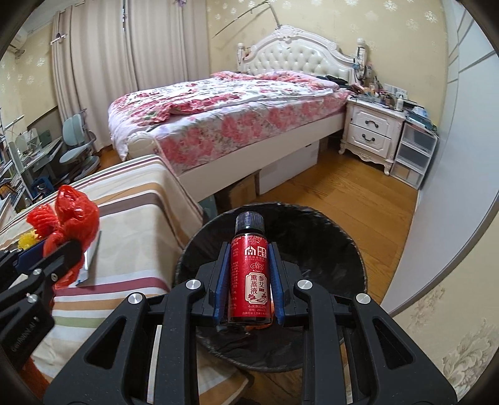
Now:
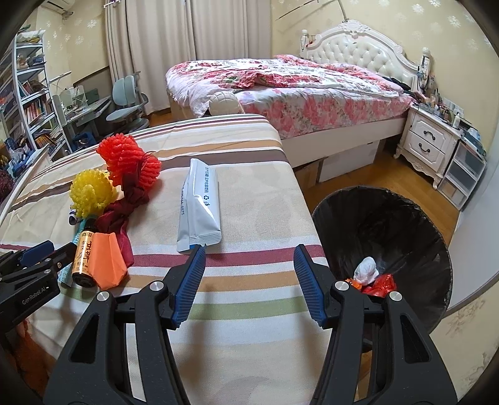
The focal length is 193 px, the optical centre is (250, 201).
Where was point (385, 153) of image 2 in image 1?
[330, 151]
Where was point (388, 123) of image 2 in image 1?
[325, 122]
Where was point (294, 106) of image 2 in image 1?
[211, 129]
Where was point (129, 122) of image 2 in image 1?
[82, 161]
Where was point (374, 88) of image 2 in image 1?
[304, 90]
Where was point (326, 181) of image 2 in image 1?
[267, 193]
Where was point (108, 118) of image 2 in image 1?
[61, 160]
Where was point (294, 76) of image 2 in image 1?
[213, 98]
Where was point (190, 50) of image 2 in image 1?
[131, 80]
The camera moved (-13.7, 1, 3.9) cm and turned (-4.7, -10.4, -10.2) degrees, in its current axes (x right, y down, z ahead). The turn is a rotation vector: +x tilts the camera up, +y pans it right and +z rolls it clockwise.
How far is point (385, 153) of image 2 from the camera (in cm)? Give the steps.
Same point in image 1: (330, 151)
Lens distortion: too large to triangulate
Depth: about 143.6 cm
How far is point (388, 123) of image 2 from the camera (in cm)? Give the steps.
Same point in image 1: (325, 122)
Lens distortion: too large to triangulate
Depth: about 105.2 cm
